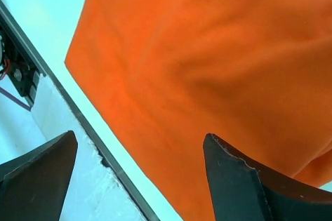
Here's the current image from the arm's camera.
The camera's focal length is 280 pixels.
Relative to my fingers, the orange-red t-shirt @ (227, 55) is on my right.
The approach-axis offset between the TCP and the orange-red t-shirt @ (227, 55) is 5.7 cm.
